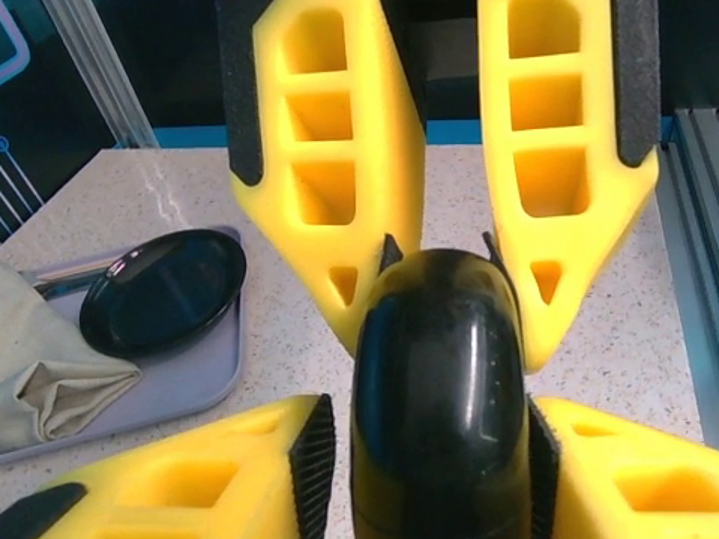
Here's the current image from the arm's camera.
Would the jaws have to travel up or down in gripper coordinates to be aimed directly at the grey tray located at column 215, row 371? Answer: down
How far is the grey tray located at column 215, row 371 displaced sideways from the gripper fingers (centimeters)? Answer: 17 cm left
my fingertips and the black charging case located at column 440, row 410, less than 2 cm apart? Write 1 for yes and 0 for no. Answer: 0
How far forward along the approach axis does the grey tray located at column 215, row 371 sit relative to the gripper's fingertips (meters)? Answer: approx. 0.29 m
